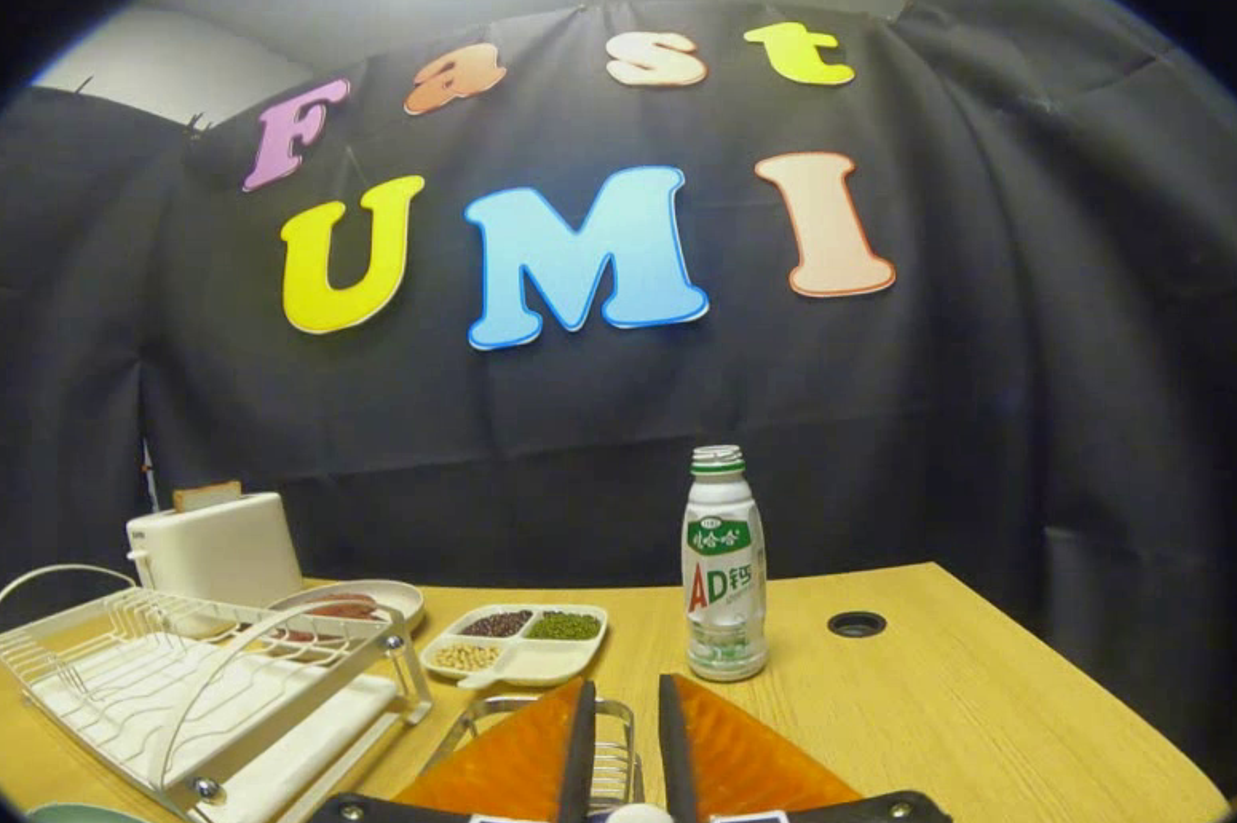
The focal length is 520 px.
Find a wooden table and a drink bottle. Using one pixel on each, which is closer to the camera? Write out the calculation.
Wooden table: pixel (972, 731), depth ~ 23.6 cm
Drink bottle: pixel (725, 571), depth ~ 35.2 cm
Depths: 23.6 < 35.2
Answer: wooden table
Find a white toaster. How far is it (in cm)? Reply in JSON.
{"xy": [214, 546], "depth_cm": 44.6}
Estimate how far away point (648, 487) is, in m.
0.70
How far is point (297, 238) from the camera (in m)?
0.71
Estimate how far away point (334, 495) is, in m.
0.74
